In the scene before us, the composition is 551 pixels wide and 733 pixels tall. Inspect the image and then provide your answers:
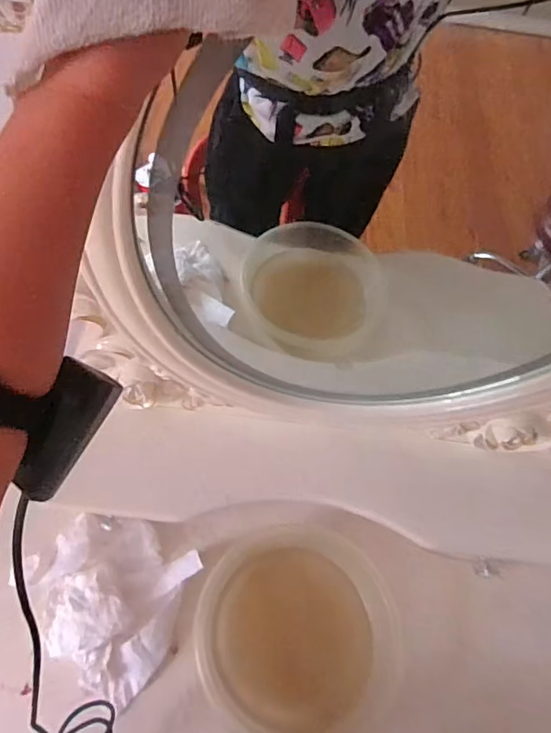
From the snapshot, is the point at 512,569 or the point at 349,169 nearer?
the point at 512,569

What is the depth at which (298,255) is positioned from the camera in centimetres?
93.3

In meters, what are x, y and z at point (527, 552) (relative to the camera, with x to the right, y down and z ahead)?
(0.361, 0.268, 0.792)

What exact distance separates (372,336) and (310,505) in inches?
12.10

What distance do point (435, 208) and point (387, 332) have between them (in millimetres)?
1308

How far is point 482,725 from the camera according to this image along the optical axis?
0.727 metres

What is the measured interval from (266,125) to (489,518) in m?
0.694

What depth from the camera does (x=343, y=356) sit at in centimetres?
89.8

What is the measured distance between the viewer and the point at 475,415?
0.690 meters

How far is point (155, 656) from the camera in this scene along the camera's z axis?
0.665 meters

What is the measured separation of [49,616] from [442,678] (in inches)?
20.99

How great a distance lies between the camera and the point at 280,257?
3.056ft

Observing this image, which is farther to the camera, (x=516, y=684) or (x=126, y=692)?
(x=516, y=684)

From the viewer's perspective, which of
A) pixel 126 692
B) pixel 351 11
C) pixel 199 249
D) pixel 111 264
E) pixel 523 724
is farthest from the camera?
pixel 199 249

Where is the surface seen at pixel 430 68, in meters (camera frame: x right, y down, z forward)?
(0.596, -1.166, 2.028)

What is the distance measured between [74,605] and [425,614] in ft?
1.579

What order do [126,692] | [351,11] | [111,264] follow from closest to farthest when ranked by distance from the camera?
[111,264] → [351,11] → [126,692]

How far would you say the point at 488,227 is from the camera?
1.953m

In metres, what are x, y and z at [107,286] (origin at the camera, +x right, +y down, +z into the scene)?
(-0.150, -0.072, 0.443)

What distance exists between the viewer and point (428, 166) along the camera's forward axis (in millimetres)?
1974

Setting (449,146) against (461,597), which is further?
(449,146)

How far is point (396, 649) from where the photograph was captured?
2.423 feet

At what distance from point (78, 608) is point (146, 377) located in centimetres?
30.5
